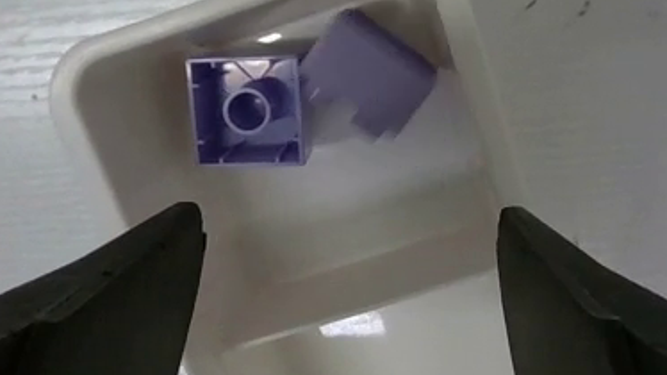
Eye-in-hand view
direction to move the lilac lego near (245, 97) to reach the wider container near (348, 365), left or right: right
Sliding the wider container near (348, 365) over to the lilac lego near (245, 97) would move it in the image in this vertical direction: up.
